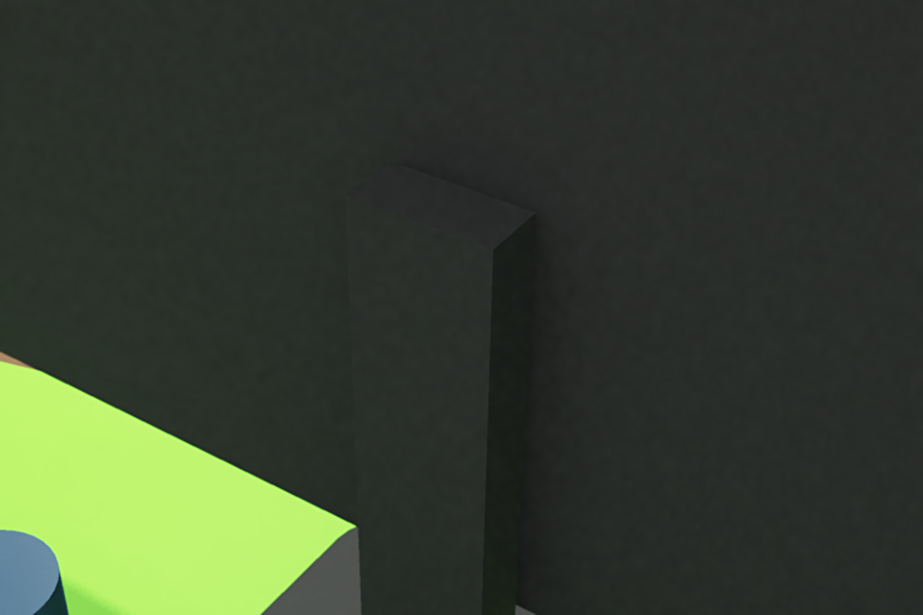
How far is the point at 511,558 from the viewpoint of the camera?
21.64 inches

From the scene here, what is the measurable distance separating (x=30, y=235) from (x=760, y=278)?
0.335 meters

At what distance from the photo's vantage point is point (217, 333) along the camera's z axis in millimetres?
592

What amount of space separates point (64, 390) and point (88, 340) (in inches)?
7.67

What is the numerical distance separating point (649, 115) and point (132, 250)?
0.254 metres

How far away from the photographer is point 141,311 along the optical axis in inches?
24.16

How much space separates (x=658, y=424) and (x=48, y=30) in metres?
0.269

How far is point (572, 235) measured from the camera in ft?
1.520

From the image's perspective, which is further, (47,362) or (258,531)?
(258,531)

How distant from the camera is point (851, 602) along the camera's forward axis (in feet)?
1.558

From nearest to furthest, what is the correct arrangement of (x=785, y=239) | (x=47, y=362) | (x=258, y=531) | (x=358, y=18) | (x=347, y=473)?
(x=785, y=239) → (x=358, y=18) → (x=347, y=473) → (x=47, y=362) → (x=258, y=531)

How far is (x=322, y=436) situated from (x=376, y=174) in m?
0.144

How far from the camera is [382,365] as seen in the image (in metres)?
0.504

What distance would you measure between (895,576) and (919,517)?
26 millimetres

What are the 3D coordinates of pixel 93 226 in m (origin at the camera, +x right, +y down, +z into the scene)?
(-0.148, -0.033, 0.602)

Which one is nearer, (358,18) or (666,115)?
(666,115)

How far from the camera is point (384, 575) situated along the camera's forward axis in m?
0.564

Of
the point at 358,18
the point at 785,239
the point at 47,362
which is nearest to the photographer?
the point at 785,239

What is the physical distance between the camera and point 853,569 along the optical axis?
46.8 centimetres

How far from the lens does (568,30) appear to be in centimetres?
42.6

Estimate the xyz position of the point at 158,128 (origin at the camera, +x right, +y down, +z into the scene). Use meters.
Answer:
(-0.111, -0.066, 0.549)

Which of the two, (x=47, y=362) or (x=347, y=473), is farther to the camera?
(x=47, y=362)

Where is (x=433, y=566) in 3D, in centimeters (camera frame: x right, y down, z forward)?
(-1.0, 9.4, 54.4)
